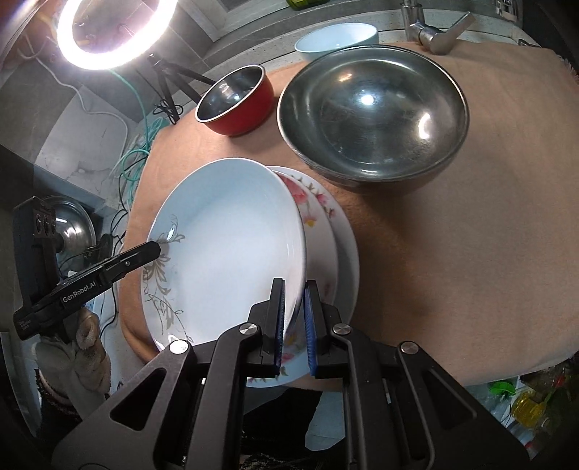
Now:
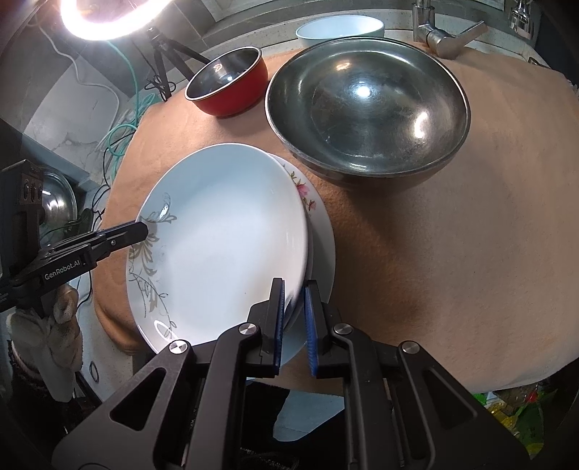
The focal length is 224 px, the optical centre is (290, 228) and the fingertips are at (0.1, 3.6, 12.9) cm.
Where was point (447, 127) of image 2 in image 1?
[449, 125]
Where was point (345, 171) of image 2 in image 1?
[358, 178]
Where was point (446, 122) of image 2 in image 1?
[448, 119]
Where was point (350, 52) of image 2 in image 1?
[350, 62]
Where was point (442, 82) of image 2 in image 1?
[439, 82]
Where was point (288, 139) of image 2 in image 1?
[303, 152]
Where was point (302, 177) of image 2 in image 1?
[320, 187]
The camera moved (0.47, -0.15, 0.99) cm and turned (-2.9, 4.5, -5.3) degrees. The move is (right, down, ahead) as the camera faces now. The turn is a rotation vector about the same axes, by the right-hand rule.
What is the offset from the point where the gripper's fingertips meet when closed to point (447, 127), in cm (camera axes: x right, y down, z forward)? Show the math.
Match in image 1: (449, 125)
Lens distortion: too large to triangulate
Depth ~ 11.2 cm
Right of the camera ~ 10.5 cm
Down from the camera ~ -6.8 cm
Offset = (right, down, depth) - fingertips = (10.5, -6.8, 11.2) - (0.1, 3.6, 12.9) = (10.4, -10.4, -1.7) cm
Would closing now pinch that exact spot? no
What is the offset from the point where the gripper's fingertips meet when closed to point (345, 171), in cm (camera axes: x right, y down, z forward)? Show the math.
Match in image 1: (358, 178)
Lens distortion: small
Corrected for the turn = (358, 178) rotated by (2.9, -4.5, 5.3) degrees = (345, 173)
Parallax in y = 173 - 171 = 2 px, too small to triangulate
Depth ~ 11.1 cm
Right of the camera ~ 2.8 cm
Down from the camera ~ -3.0 cm
Offset = (right, down, depth) - fingertips = (2.8, -3.0, 11.1) - (0.1, 3.6, 12.9) = (2.7, -6.6, -1.8) cm
Would closing now pinch that exact spot? no
